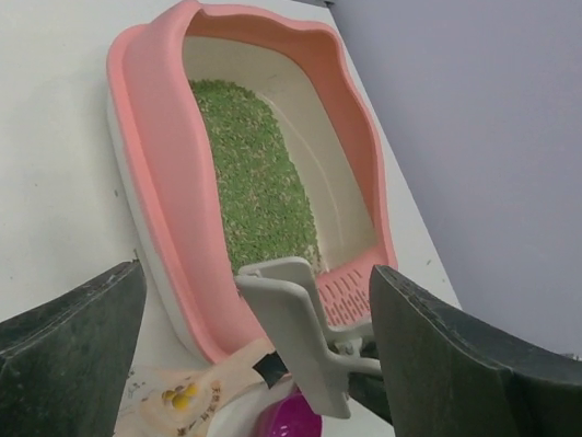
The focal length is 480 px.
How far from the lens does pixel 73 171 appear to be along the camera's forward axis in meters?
0.445

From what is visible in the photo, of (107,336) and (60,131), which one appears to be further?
(60,131)

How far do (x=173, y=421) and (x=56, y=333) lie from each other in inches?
7.69

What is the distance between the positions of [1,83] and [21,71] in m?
0.025

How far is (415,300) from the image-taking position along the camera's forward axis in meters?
0.109

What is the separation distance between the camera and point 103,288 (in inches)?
4.52

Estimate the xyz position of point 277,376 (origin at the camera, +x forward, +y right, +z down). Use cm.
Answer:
(29.8, -0.9, 9.9)

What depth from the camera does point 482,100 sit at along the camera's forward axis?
73.4cm

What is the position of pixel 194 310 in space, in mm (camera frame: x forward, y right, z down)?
(379, -78, 74)

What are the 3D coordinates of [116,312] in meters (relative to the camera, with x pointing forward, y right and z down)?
(0.122, -0.046, 0.025)

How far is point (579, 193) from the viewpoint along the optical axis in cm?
65.8

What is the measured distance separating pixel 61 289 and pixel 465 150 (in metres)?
0.624

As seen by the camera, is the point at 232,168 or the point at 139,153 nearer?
the point at 139,153

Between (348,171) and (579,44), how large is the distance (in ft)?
1.186

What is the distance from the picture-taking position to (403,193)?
78.4 centimetres

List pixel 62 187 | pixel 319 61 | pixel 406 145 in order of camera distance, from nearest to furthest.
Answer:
pixel 62 187
pixel 319 61
pixel 406 145

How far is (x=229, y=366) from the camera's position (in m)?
0.294

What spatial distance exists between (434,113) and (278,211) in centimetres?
37.1

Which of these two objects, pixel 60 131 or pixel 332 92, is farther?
pixel 332 92

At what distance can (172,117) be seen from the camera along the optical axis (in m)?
0.378

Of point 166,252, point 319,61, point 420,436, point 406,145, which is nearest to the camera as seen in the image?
point 420,436

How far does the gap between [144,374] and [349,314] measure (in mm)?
223

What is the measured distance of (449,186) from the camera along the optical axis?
0.795 m
